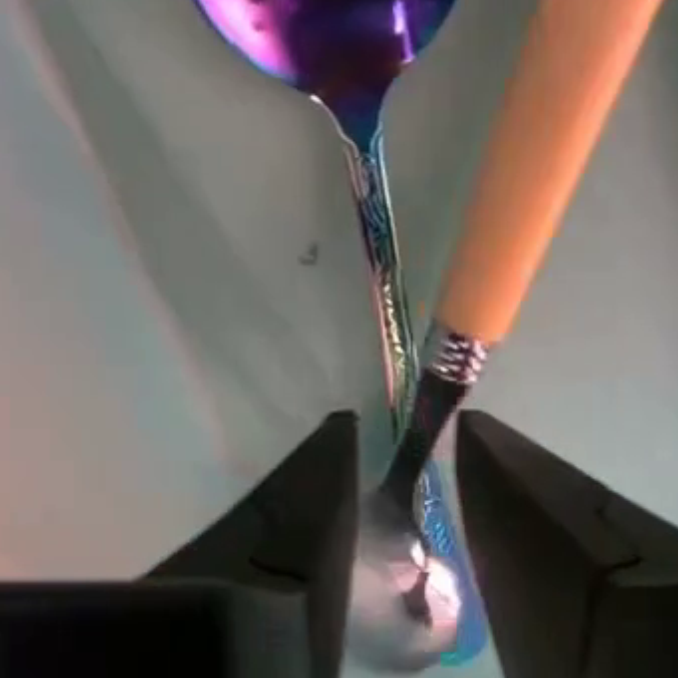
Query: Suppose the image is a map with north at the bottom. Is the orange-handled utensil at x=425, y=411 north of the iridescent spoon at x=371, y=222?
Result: yes
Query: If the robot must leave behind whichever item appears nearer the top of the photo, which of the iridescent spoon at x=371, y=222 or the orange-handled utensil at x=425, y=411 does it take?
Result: the orange-handled utensil
